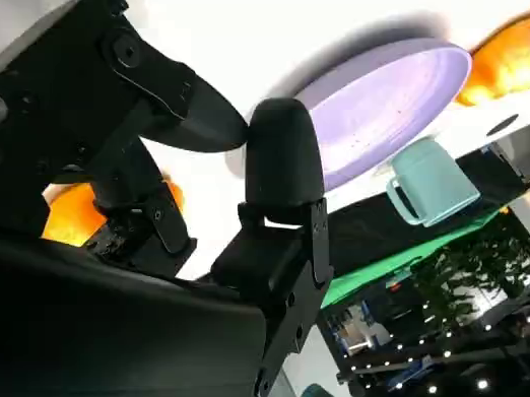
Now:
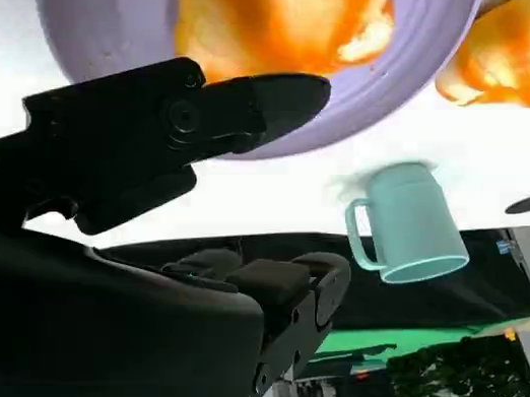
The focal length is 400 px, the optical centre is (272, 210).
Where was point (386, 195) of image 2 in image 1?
[410, 170]
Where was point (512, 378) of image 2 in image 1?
[512, 241]
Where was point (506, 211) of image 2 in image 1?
[488, 135]
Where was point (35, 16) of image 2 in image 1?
[216, 170]
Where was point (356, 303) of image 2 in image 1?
[383, 235]
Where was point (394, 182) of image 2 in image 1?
[413, 158]
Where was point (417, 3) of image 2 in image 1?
[426, 78]
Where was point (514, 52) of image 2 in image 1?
[486, 85]
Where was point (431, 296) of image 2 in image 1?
hidden
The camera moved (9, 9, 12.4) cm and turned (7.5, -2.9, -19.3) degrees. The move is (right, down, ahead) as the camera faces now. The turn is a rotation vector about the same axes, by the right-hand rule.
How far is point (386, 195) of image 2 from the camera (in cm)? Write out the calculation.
Same point in image 1: (410, 170)
Lens distortion: small
With the camera's turn undone = (410, 170) rotated by (-7.5, 2.9, 19.3) degrees = (430, 274)
Parallax in y = 274 - 195 = 79 px
Pixels from centre = 274 - 210 = 64 px
Depth = (focal length · move down - pixels from centre · move ahead) / parallax = (400 · 9 - 64 · 12.4) / 79 = (3600 - 793.6) / 79 = 2806.4 / 79 = 35.5 cm
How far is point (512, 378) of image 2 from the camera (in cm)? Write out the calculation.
Same point in image 1: (512, 241)
Lens distortion: small
With the camera's turn undone = (512, 241) rotated by (-7.5, 2.9, 19.3) degrees = (514, 383)
Parallax in y = 383 - 378 = 5 px, too small to triangulate
Depth ≈ 368.3 cm
